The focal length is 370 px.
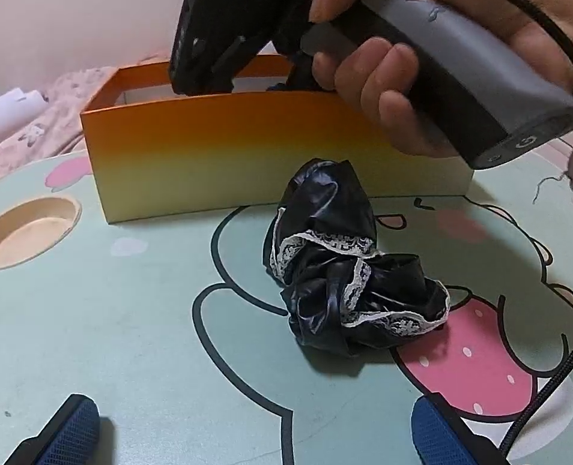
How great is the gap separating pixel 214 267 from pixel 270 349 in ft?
0.170

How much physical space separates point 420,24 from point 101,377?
6.42 inches

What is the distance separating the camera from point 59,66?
108.1 centimetres

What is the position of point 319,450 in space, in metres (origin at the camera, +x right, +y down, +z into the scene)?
(0.011, 0.065, 0.098)

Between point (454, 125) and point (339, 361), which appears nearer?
point (454, 125)

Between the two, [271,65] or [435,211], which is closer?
[435,211]

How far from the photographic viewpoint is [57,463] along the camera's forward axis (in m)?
0.066

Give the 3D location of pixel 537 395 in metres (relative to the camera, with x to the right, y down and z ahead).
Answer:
(0.104, 0.060, 0.114)

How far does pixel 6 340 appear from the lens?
0.120 m

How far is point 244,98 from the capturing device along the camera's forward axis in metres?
0.169

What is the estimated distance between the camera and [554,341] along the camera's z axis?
138 millimetres

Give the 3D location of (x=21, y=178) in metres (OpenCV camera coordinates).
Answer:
(-0.214, -0.054, 0.246)

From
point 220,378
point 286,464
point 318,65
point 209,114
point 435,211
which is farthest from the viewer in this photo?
point 435,211

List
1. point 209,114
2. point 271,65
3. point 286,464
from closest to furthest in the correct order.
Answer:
point 286,464 < point 209,114 < point 271,65

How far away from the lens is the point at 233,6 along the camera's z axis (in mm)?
141

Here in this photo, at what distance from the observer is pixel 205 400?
11.0 centimetres

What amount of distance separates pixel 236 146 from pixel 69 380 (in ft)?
0.435

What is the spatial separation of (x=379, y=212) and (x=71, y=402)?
0.183m

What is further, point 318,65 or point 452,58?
point 318,65

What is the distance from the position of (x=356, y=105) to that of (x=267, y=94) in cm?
5.3

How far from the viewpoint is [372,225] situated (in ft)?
0.454

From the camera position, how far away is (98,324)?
0.435ft

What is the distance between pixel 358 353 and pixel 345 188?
62 millimetres
